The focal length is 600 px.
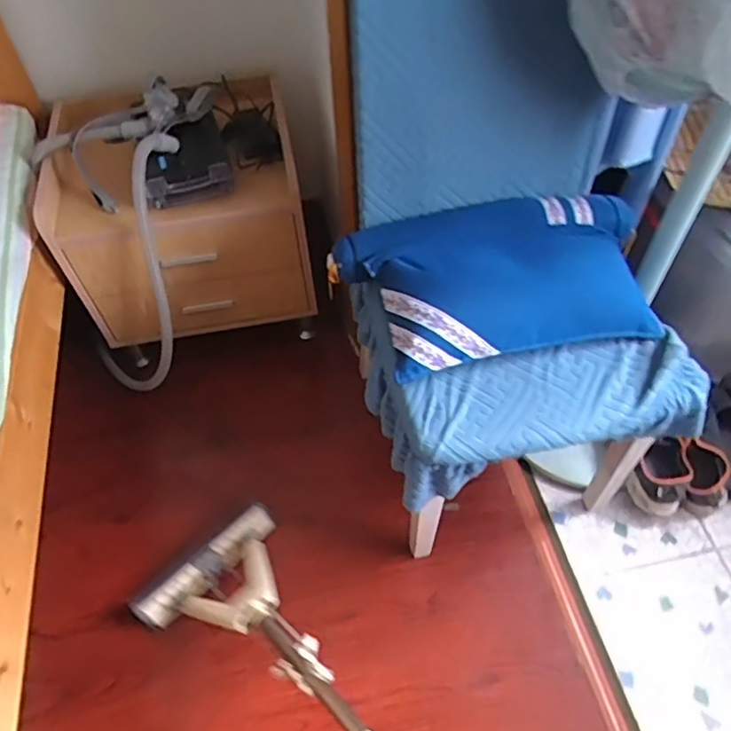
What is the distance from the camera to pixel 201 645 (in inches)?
44.34

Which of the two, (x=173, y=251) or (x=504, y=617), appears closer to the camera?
(x=504, y=617)

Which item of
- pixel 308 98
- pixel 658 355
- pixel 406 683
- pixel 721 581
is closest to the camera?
pixel 658 355

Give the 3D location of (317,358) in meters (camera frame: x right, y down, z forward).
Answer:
(-0.124, -0.017, 1.548)

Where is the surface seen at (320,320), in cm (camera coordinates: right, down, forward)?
(-11.3, -11.3, 152.1)

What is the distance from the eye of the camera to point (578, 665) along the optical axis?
109.1 centimetres

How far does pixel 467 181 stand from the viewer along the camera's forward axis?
99.0cm

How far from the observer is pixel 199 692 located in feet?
3.530

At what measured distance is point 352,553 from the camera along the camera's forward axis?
1212mm

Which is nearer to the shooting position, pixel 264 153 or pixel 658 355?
pixel 658 355

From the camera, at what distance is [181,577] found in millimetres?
1141

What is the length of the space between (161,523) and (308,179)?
100.3cm

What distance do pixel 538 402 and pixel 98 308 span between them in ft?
3.261

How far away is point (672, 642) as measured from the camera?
1.115 m

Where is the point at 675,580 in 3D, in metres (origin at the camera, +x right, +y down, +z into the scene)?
(0.611, 0.424, 1.185)

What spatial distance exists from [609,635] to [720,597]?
24.4cm

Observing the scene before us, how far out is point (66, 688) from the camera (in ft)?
3.569

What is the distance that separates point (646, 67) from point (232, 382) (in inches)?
42.24

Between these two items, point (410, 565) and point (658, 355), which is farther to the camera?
point (410, 565)

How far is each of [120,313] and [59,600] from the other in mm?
613

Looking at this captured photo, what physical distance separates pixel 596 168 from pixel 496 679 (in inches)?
38.06

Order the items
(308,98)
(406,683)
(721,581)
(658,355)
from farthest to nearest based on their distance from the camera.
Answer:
(308,98) > (721,581) > (406,683) > (658,355)

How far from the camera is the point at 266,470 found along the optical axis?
128.4cm
